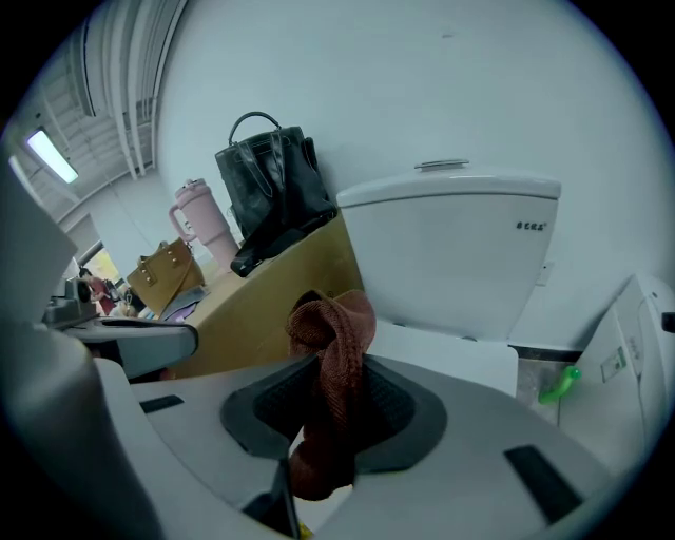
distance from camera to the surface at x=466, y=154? About 9.8 in
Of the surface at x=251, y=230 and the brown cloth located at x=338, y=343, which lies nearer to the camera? The brown cloth located at x=338, y=343
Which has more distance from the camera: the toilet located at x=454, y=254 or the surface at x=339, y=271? The surface at x=339, y=271
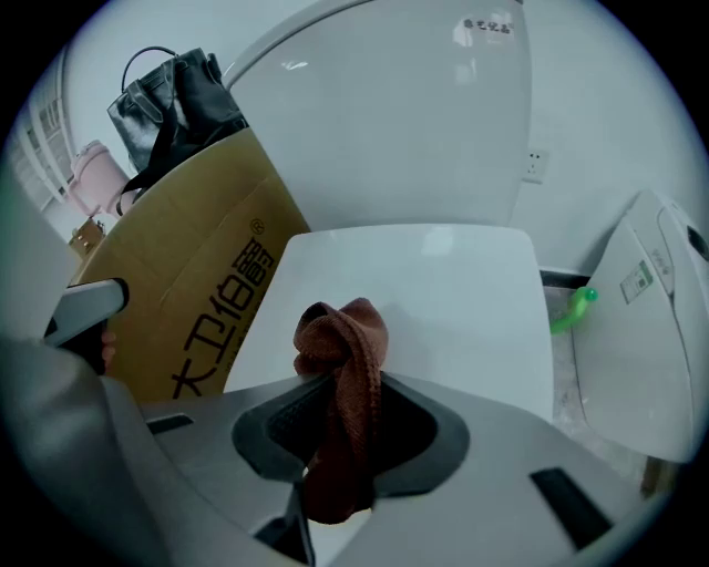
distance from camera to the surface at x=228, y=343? About 10.7 in
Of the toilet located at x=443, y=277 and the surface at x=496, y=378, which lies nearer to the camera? The surface at x=496, y=378
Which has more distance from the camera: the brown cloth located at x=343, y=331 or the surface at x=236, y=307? The surface at x=236, y=307
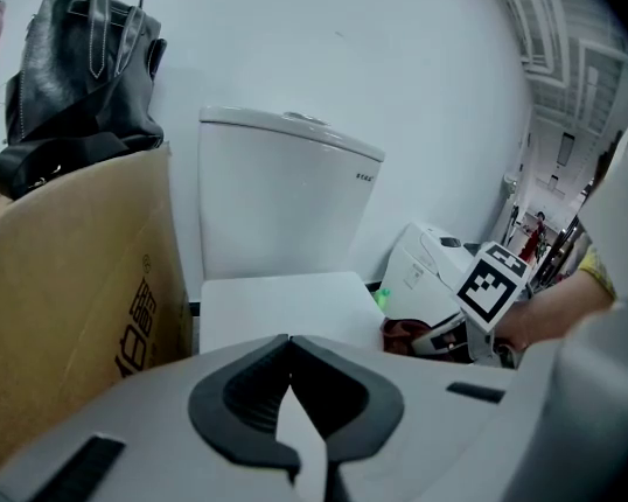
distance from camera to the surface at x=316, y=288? About 14.1 in
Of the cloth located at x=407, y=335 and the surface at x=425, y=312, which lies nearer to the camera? The cloth located at x=407, y=335
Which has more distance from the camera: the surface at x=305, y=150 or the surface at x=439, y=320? The surface at x=439, y=320
